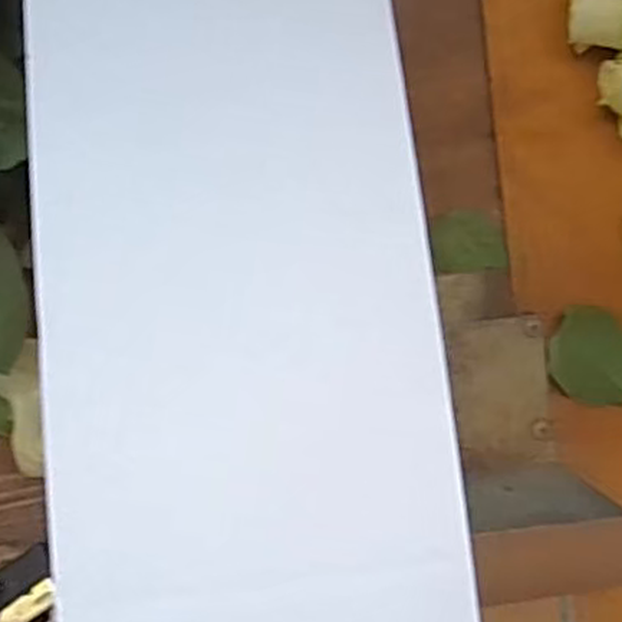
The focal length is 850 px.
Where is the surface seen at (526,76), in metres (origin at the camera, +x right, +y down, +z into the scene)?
(0.121, -0.131, 0.463)

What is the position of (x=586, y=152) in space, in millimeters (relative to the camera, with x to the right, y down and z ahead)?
(153, -88, 463)

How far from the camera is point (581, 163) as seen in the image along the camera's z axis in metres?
0.46

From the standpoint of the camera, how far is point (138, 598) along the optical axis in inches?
10.10

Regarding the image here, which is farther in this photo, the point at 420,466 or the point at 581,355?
the point at 581,355

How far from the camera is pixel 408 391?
0.26 meters

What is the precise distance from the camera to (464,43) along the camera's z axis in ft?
1.53

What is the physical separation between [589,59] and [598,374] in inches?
6.90

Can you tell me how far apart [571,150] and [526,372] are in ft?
0.41

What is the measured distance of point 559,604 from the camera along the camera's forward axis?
1.560ft

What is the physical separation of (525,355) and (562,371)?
0.03 meters

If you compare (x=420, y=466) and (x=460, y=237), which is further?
(x=460, y=237)

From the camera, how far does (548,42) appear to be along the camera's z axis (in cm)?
46.1

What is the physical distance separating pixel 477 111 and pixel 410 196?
8.83 inches

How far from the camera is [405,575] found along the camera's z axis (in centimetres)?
26.1

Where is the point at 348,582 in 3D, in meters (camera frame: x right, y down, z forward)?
(0.011, 0.081, 0.263)

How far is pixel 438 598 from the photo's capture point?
0.26 m

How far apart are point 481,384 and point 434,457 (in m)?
0.20

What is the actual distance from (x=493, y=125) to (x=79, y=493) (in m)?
0.32

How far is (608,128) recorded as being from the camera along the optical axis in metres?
0.46
